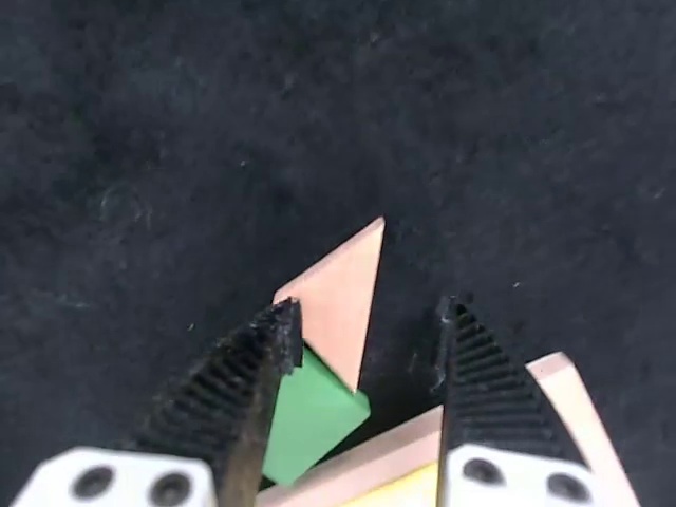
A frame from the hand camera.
* **depth at point column 393, row 490:** 144 millimeters
* **Distance (point column 380, row 164, point column 437, row 96):** 22 millimeters
* **point column 386, row 285 depth (from camera):** 136 millimeters
* **point column 380, row 164 distance from lens:** 126 millimeters
* **depth at point column 540, row 311:** 140 millimeters
